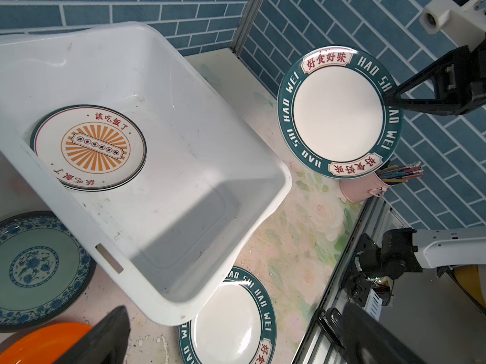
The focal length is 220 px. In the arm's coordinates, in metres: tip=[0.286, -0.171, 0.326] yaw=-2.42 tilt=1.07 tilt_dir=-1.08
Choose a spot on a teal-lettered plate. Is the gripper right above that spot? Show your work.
Teal-lettered plate: at (337, 110)
Going straight down, the gripper lands at: (167, 327)
Error right in the image ≈ 0.169 m
Error up in the image ≈ 0.236 m
Image right, in the arm's axes = (cos(yaw), sin(yaw)) = (cos(-2.42), sin(-2.42)) = (-0.751, -0.661)
Image up, in the arm's axes = (-sin(yaw), cos(yaw)) = (0.661, -0.751)
Move = error right × image right + error up × image up = 0.169 × (-0.751, -0.661) + 0.236 × (0.661, -0.751) = (0.029, -0.289) m
Target = tip + move = (0.286, -0.171) + (0.029, -0.289) = (0.315, -0.460) m
Length of the move = √(0.029² + (-0.289)²) = 0.290 m
Lined up (within 0.02 m)? 0.290 ≥ 0.02, so no
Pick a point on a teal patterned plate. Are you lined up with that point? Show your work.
Teal patterned plate: at (21, 266)
Going straight down, the gripper lands at: (167, 327)
Error right in the image ≈ -0.191 m
Error up in the image ≈ 0.072 m
Image right, in the arm's axes = (cos(yaw), sin(yaw)) = (cos(-2.42), sin(-2.42)) = (-0.751, -0.661)
Image up, in the arm's axes = (-sin(yaw), cos(yaw)) = (0.661, -0.751)
Move = error right × image right + error up × image up = -0.191 × (-0.751, -0.661) + 0.072 × (0.661, -0.751) = (0.191, 0.072) m
Target = tip + move = (0.286, -0.171) + (0.191, 0.072) = (0.477, -0.099) m
Length of the move = √(0.191² + 0.072²) = 0.204 m
Lined up (within 0.02 m)? 0.204 ≥ 0.02, so no
